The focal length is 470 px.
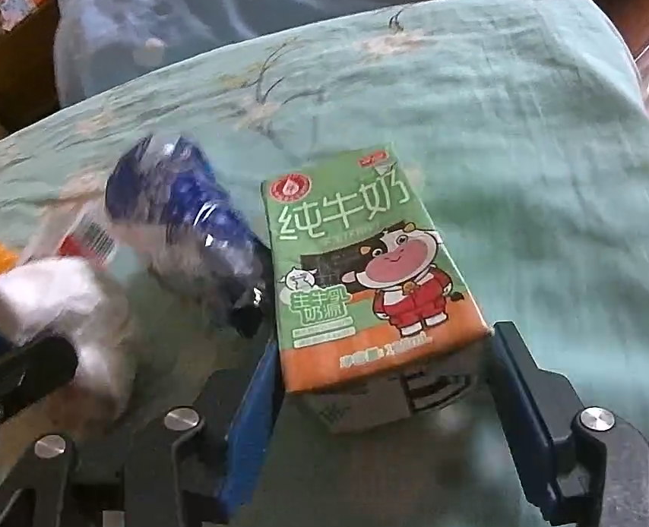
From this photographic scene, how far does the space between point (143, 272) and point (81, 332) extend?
7.1 centimetres

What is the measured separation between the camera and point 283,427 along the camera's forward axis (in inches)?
5.77

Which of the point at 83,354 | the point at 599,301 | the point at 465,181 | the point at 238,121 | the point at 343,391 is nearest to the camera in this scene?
the point at 343,391

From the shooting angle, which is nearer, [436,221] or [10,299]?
[10,299]

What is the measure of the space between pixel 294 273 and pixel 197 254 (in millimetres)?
40

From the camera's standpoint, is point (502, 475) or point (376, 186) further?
point (376, 186)

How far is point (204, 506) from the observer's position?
0.233ft

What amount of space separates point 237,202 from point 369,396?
13.6 centimetres

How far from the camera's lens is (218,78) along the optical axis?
0.305 metres

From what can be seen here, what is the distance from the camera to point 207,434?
8.2 centimetres

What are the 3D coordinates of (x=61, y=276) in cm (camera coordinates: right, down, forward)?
(-9.3, 0.7, 14.7)

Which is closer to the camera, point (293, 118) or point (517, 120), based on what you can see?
point (517, 120)

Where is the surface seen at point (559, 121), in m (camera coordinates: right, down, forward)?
(0.095, -0.057, 0.167)

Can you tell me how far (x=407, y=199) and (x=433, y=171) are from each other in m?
0.054

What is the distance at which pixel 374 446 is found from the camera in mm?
131

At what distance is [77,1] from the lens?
512 mm

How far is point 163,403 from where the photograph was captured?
0.560ft

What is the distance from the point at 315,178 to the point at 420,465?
9.6 centimetres

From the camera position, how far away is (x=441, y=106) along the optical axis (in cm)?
20.0

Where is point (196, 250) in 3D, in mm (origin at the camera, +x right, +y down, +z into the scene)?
(-42, -4, 150)

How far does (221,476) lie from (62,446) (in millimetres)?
32

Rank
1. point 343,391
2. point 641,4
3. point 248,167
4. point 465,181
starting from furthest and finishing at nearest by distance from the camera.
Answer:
point 641,4 → point 248,167 → point 465,181 → point 343,391

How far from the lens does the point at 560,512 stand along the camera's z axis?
6.6 cm
